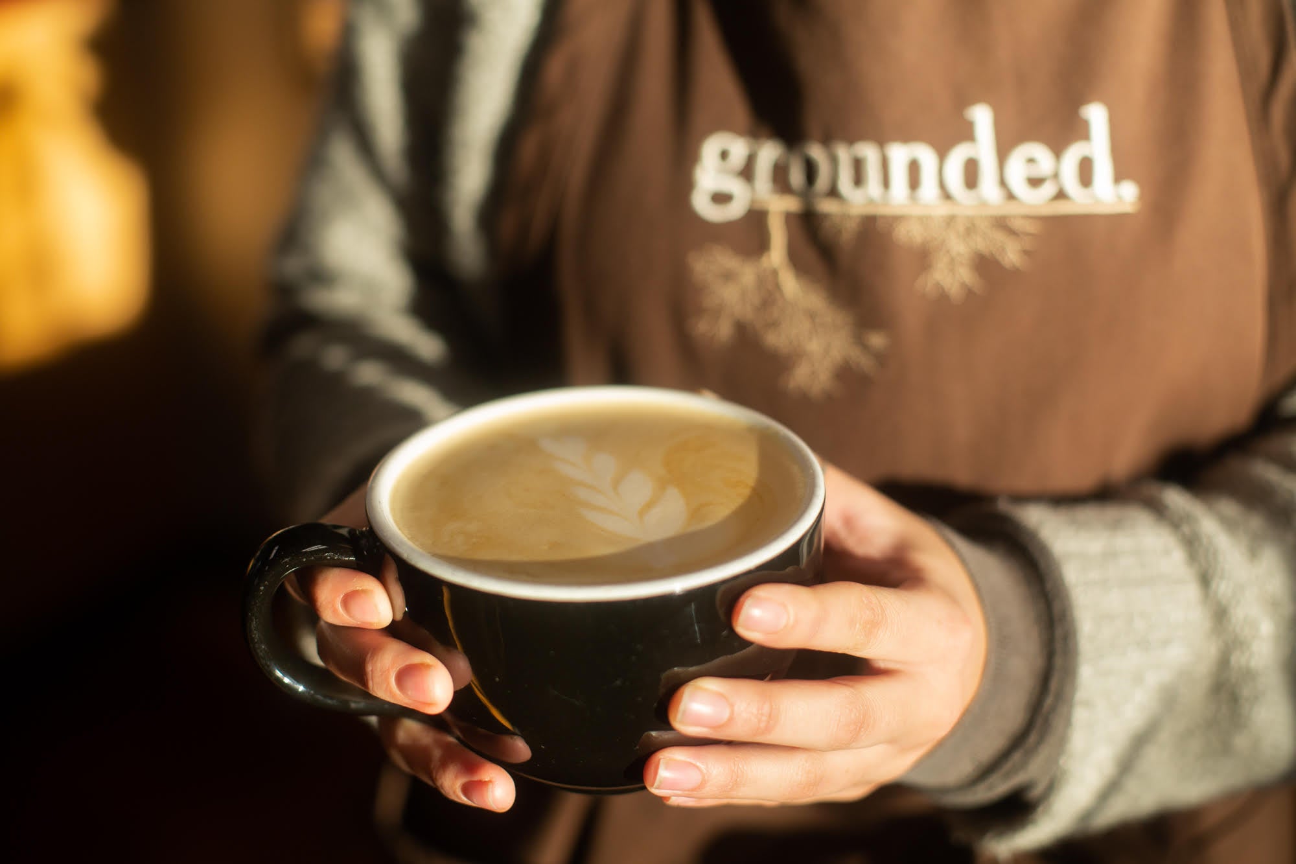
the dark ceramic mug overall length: 13.6 cm.
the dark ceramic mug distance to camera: 27.9 cm.
